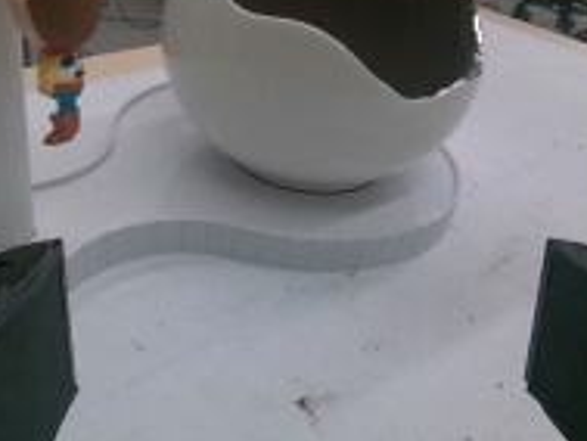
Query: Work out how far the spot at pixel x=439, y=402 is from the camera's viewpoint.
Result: 22.4 cm
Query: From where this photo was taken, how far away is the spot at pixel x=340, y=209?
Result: 29.4 cm
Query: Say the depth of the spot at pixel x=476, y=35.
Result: 29.7 cm
